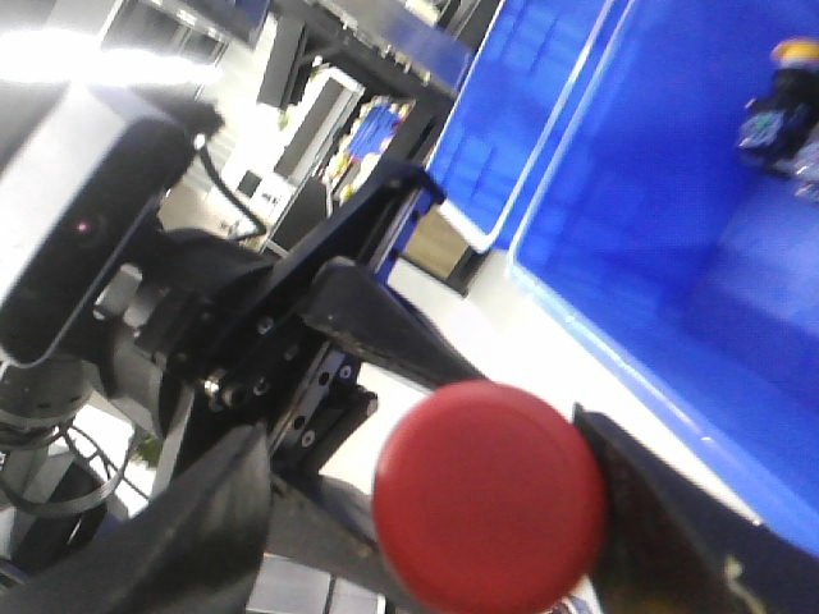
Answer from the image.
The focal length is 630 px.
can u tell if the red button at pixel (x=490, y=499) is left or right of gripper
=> right
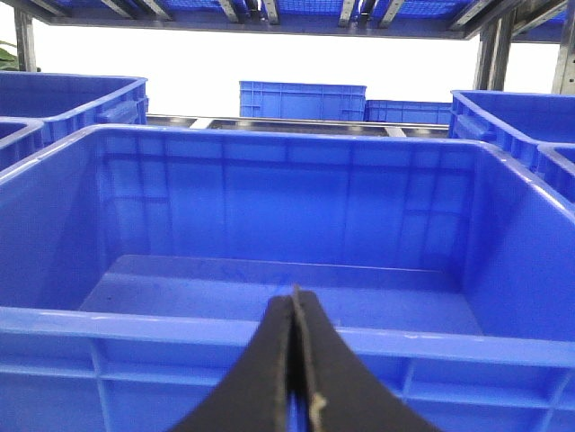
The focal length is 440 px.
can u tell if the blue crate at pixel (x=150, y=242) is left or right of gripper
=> left
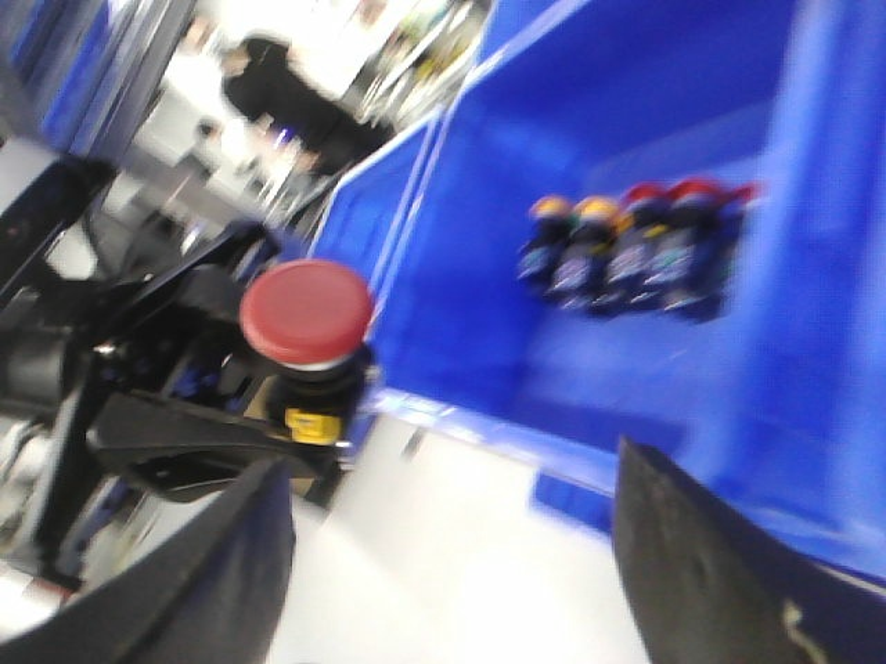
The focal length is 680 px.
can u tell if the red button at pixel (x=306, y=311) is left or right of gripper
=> left
